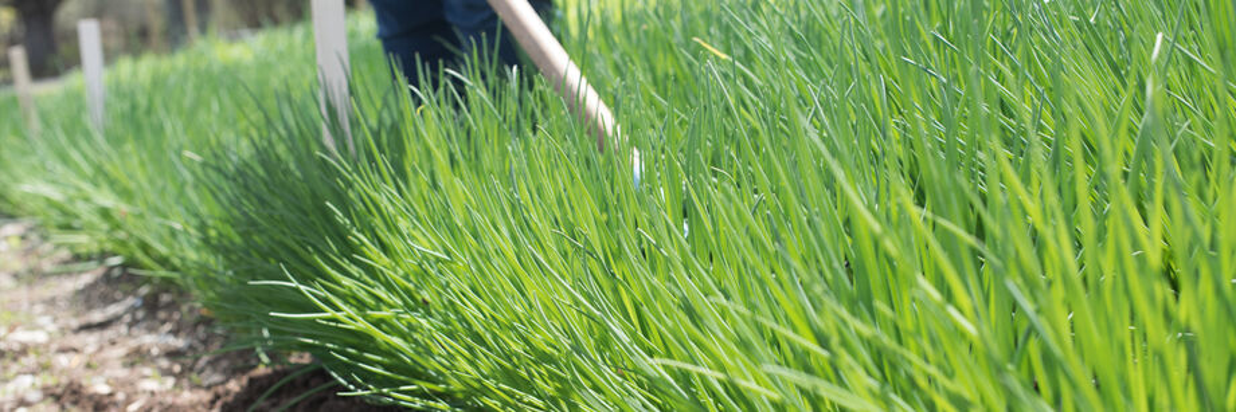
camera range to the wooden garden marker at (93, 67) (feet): 10.9
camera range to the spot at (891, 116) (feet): 5.5
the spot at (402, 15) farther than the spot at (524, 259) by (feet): 1.9
